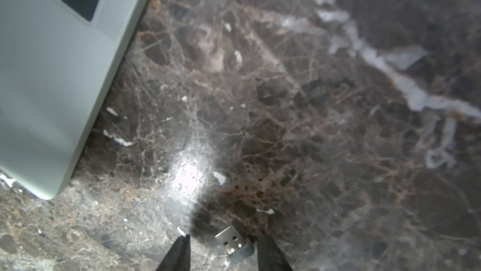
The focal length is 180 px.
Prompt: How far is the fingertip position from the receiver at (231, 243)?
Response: 0.3 inches in a straight line.

